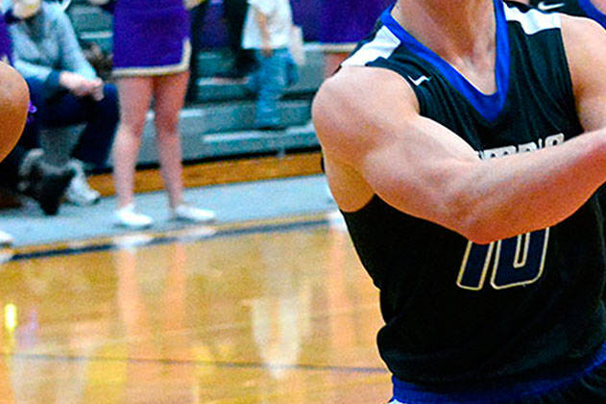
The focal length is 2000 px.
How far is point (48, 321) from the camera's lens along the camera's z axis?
336 inches

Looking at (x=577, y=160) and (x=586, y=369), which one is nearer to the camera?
(x=577, y=160)

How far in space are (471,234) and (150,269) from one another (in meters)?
7.05

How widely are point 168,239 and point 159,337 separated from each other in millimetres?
2898

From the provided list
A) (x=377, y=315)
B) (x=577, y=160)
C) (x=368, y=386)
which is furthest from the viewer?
(x=377, y=315)

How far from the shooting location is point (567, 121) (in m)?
3.31

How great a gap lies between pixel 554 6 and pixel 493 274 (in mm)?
1700

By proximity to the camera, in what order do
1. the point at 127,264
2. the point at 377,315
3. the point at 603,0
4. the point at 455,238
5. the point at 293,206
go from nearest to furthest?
the point at 455,238 < the point at 603,0 < the point at 377,315 < the point at 127,264 < the point at 293,206

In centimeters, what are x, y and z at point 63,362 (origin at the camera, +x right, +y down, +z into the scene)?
(-92, 61, 766)

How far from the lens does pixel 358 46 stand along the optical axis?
11.4 ft

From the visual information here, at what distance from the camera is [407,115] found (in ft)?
10.2

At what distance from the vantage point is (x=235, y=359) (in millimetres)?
7659

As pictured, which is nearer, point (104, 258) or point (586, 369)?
point (586, 369)

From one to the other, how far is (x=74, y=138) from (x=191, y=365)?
204 inches

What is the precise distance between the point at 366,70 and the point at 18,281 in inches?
257

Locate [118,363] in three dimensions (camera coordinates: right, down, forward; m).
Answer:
(-0.70, 0.61, 7.62)

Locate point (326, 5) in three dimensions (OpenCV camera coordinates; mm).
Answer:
(155, -1322, 13454)

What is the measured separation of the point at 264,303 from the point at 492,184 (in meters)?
6.08

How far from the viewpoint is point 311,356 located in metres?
7.68

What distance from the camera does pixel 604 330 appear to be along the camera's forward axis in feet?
11.1

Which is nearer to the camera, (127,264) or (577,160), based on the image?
(577,160)

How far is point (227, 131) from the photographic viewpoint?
14095 mm

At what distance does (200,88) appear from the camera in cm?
1417
